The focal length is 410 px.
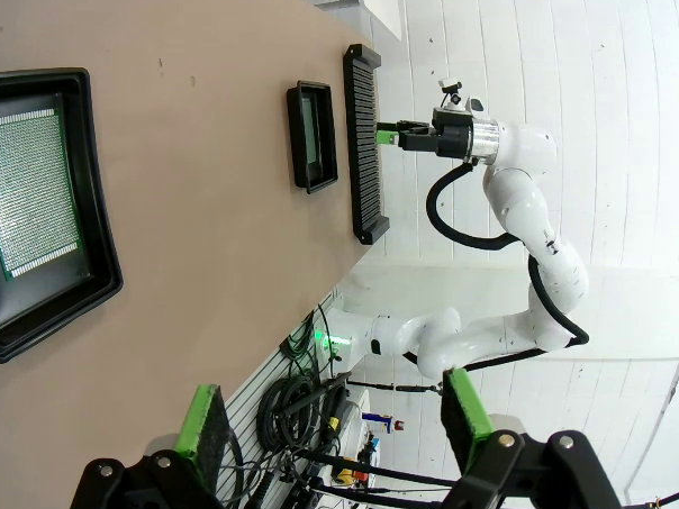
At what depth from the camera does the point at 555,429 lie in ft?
6.85

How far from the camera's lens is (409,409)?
2448mm

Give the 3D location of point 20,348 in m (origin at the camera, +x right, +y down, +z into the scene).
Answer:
(-0.221, 0.064, 0.214)

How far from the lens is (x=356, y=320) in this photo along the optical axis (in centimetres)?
117.5

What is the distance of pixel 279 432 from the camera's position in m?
0.88

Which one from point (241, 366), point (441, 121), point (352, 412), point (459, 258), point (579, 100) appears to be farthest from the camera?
point (459, 258)

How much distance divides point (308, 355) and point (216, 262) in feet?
2.23

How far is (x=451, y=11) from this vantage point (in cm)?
175.8

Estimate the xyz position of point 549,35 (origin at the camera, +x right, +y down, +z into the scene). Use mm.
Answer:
(1025, -1084, 1610)

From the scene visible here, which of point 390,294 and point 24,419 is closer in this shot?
point 24,419

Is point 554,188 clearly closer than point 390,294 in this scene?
Yes

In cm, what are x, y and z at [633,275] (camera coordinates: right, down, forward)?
(149.0, 10.3, 168.3)

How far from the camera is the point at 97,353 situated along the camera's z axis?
312 millimetres

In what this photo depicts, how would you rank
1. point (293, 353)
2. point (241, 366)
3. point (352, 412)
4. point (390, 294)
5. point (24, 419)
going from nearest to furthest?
point (24, 419)
point (241, 366)
point (293, 353)
point (352, 412)
point (390, 294)

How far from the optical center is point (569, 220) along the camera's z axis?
181.1 cm

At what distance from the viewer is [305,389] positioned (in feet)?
3.37

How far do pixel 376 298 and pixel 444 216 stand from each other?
0.62m

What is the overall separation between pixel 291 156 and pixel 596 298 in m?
1.83

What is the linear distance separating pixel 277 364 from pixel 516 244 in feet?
5.00

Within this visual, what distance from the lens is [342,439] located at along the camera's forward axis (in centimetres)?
121.6

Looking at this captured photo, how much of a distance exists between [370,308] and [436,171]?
869 mm

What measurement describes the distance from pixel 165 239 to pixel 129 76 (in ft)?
0.56

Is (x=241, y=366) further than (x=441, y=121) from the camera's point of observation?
No
